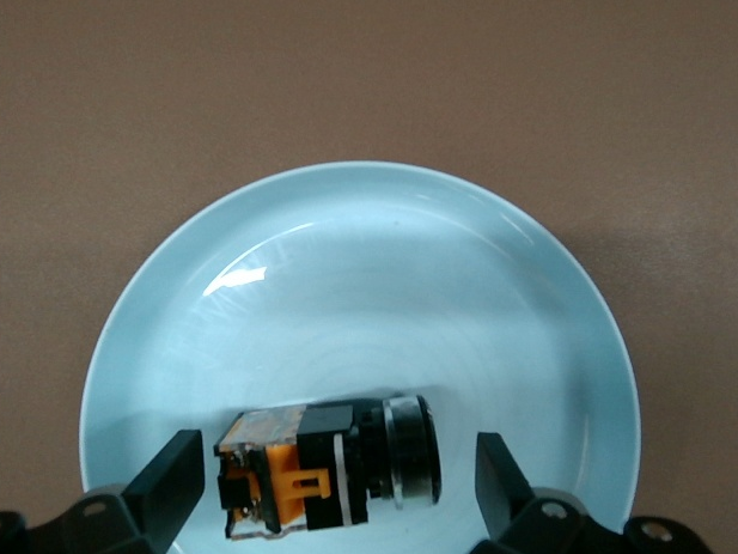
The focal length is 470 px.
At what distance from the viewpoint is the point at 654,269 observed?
173mm

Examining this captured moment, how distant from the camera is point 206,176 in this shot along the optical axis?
0.553 feet

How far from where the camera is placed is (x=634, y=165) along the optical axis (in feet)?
0.564

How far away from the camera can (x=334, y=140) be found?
16.9 centimetres

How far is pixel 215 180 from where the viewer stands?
169 millimetres

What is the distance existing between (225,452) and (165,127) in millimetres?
116

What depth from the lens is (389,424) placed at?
146mm

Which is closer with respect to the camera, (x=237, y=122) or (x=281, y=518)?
(x=281, y=518)

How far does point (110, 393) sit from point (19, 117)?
0.105m

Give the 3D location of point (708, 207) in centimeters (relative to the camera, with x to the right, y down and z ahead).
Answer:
(12.7, -2.6, 17.3)

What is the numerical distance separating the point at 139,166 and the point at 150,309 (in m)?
0.053

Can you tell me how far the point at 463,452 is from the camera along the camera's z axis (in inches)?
6.63

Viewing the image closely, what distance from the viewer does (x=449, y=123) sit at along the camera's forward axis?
170 mm

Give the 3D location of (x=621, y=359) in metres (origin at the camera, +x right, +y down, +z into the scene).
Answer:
(0.084, 0.028, 0.154)

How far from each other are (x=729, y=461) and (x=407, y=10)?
20.8cm

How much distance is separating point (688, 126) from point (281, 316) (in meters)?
0.166

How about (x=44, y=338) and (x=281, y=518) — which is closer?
(x=281, y=518)

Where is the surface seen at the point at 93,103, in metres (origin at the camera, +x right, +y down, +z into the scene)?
(-0.100, -0.063, 0.168)

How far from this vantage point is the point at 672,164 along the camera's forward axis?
17.2cm

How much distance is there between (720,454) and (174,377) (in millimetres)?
206
